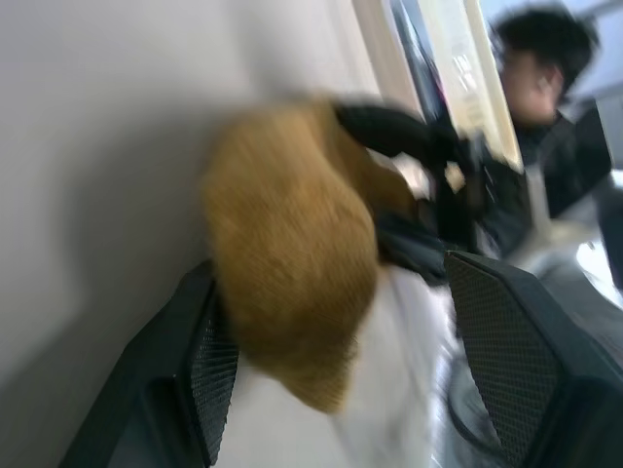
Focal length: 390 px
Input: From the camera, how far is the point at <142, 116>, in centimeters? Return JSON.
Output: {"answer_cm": 8.7}
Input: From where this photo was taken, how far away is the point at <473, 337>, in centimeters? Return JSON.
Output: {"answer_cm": 8.7}
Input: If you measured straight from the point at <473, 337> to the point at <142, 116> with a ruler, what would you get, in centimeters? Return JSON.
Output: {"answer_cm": 9.1}
